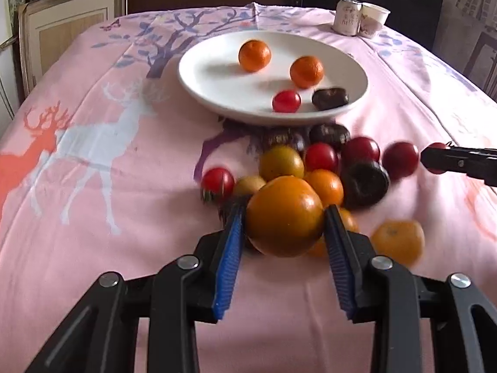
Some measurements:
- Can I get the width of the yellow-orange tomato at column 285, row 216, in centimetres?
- Best guess: 3.3 centimetres.
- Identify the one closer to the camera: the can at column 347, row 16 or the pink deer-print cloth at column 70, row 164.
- I'd say the pink deer-print cloth.
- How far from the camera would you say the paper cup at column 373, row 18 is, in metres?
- Around 0.588 metres.
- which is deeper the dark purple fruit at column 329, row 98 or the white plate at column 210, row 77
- The farther one is the white plate.
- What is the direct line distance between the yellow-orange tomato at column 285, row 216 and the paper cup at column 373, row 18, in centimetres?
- It comes to 63.6 centimetres.
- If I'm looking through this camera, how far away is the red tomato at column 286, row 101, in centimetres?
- Roughly 29.0 centimetres.
